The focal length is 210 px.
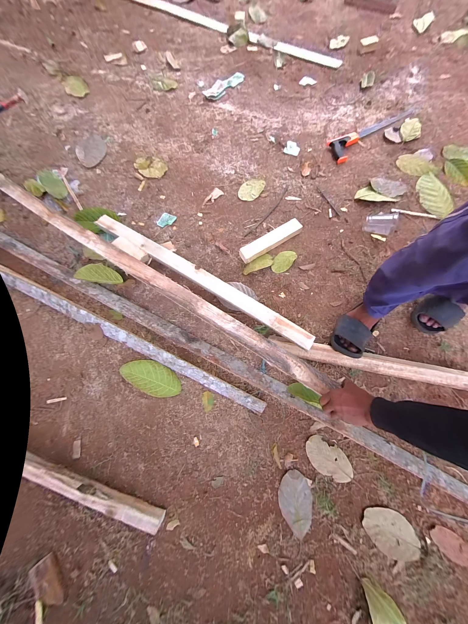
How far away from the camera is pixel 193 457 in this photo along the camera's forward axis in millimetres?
690

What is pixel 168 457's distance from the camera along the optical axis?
69.7 cm

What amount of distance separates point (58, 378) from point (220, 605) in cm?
85.0

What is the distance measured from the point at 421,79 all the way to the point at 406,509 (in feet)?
6.329

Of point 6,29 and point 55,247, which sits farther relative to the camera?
point 6,29

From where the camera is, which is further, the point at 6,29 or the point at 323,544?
the point at 6,29

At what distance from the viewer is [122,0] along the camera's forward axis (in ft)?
4.483

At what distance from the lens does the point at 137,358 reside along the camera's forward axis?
77.1cm

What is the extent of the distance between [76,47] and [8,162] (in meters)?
0.889

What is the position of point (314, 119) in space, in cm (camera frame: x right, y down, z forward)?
(40.6, -97.5, 107.2)

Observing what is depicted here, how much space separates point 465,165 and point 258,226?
95.7cm

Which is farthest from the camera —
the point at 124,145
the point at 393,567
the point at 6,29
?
the point at 6,29

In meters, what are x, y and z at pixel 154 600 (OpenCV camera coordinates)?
(-0.231, 0.840, 0.617)

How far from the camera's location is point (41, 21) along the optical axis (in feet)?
4.283

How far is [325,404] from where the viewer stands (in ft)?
1.781

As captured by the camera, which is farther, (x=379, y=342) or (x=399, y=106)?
(x=399, y=106)

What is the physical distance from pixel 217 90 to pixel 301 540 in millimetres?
1963

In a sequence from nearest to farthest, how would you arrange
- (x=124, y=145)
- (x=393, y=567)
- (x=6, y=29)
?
(x=393, y=567), (x=124, y=145), (x=6, y=29)

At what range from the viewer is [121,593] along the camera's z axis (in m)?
0.620

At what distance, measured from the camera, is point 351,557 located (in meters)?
0.604

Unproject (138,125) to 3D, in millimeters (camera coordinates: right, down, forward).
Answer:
(-494, -962, 1094)

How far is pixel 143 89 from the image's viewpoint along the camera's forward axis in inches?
45.45

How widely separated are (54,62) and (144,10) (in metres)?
0.670
